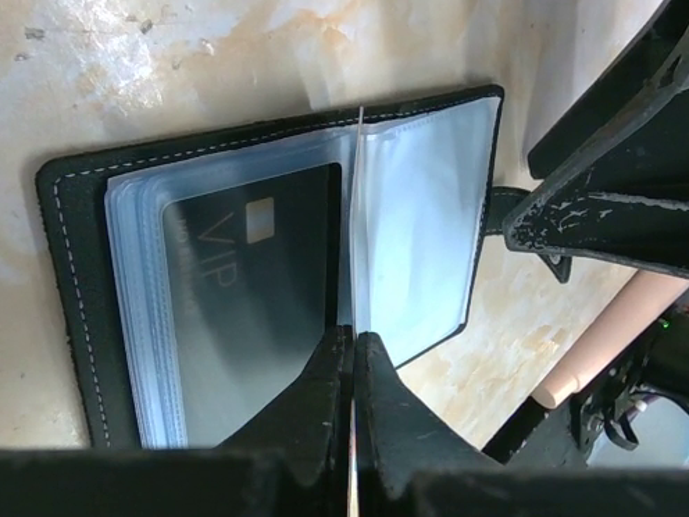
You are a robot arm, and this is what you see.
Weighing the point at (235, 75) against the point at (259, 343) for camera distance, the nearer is the point at (235, 75).
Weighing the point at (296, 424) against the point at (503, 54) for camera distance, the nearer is the point at (296, 424).
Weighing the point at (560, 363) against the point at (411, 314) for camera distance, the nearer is the point at (411, 314).
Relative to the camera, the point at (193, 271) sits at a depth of 145 millimeters.
